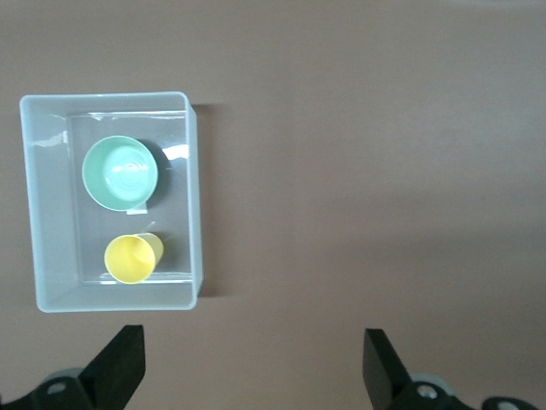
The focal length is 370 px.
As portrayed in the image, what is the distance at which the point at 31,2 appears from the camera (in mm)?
618

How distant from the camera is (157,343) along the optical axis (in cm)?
66.7

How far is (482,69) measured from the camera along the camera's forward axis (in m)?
0.625

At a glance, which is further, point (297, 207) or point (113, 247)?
point (297, 207)

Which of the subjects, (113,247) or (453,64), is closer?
(113,247)

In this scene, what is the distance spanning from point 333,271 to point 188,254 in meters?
0.255

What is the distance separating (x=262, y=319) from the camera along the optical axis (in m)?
0.662

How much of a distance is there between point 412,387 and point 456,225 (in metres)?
0.609

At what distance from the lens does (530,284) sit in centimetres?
65.5

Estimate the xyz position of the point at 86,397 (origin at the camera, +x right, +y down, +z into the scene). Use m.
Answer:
(-0.051, 0.053, 0.101)

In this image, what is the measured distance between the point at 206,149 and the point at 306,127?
0.571ft

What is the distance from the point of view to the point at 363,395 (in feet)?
2.210

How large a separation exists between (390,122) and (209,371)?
54.5cm

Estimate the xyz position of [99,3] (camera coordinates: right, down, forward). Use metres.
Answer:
(-0.287, -0.333, 0.618)

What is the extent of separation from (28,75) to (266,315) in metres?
0.575

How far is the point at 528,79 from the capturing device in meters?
0.626

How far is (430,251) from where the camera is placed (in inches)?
25.63

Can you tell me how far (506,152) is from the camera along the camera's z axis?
2.088 ft

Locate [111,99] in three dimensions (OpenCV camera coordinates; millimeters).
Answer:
(-238, -155, 551)

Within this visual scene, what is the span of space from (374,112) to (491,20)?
0.248 metres

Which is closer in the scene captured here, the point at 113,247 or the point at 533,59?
the point at 113,247
